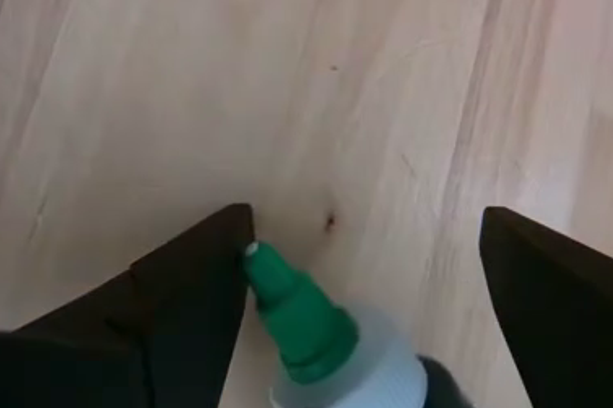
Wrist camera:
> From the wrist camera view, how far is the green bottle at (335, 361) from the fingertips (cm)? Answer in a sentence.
The gap between the jaw tips and the green bottle at (335, 361) is about 2.6 cm.
